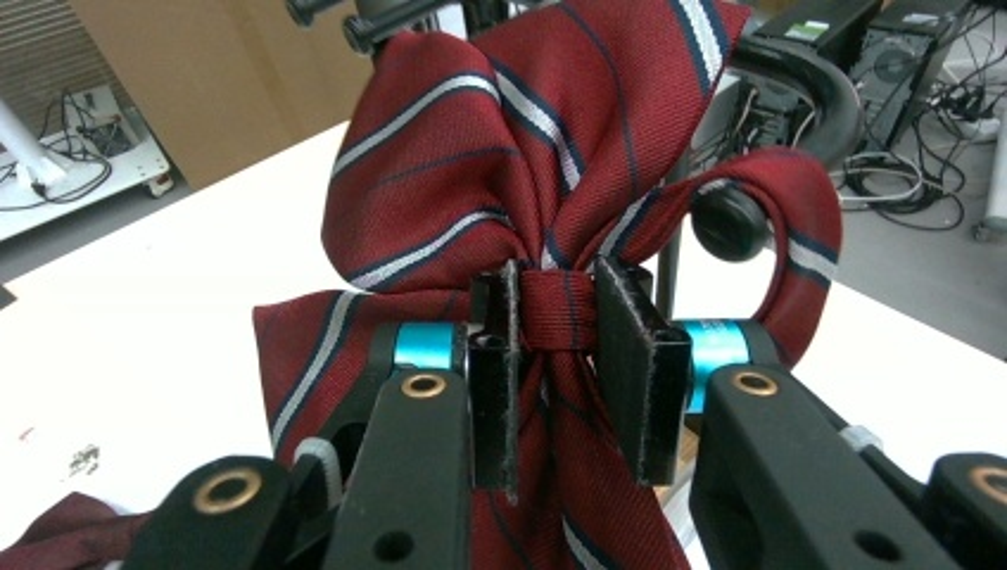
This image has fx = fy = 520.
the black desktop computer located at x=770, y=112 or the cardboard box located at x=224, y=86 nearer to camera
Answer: the black desktop computer
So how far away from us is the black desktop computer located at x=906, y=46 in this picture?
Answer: 120.9 cm
